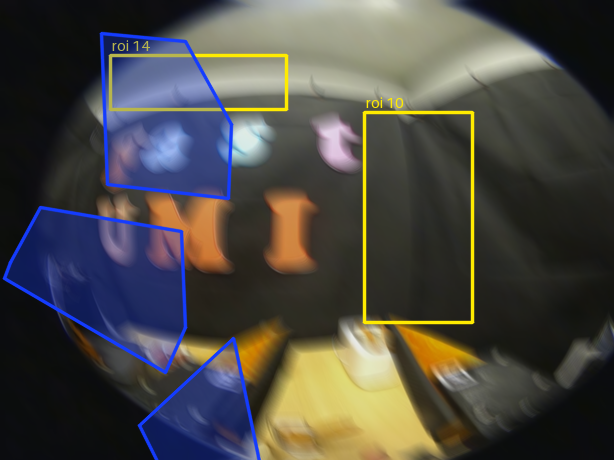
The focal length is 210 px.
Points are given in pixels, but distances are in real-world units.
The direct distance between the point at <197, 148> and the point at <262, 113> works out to 0.341 meters.
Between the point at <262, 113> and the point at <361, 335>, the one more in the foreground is the point at <361, 335>.
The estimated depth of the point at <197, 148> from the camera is 0.721 meters.
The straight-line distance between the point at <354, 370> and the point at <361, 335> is 0.121 meters.
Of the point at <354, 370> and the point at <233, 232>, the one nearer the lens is the point at <354, 370>.
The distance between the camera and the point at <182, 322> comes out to 0.669 meters.
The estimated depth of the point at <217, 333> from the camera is 0.687 meters.
